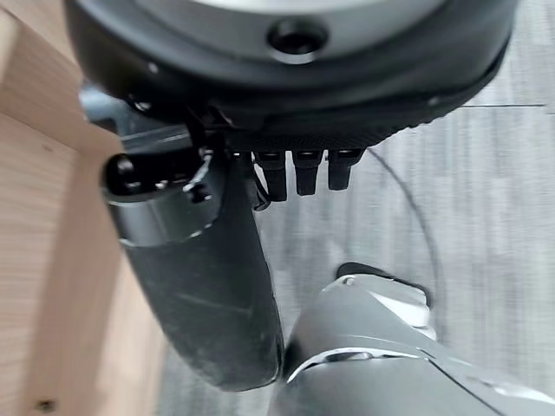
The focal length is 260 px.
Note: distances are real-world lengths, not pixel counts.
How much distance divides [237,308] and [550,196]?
0.751 metres

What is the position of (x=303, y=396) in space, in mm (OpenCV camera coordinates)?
(11, 68, 100)

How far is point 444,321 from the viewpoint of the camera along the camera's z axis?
533 mm

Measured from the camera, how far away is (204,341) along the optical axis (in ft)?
0.277

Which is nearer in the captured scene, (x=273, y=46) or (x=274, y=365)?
(x=273, y=46)

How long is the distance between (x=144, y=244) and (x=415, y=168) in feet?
2.166

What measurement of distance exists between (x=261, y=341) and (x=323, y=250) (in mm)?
525

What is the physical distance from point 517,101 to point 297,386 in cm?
79.8

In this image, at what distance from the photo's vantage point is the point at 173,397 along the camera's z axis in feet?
1.957

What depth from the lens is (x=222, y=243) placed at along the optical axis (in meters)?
0.067

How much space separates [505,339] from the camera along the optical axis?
508mm

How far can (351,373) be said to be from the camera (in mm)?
102

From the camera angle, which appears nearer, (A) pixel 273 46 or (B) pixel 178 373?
(A) pixel 273 46

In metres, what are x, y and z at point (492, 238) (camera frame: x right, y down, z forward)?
(0.454, 0.047, 0.547)

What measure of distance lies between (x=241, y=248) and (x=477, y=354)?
2.139ft

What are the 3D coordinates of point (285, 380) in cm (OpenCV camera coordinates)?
(0.4, 6.8, 10.8)

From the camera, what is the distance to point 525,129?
57.8 centimetres

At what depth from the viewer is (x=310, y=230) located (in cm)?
62.0

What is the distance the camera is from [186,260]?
0.214ft

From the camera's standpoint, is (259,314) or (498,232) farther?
(498,232)

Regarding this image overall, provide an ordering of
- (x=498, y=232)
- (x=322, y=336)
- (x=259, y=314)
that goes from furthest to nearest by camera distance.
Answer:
(x=498, y=232), (x=322, y=336), (x=259, y=314)

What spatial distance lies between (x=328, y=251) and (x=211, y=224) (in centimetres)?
56.1

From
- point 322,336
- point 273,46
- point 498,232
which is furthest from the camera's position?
point 498,232
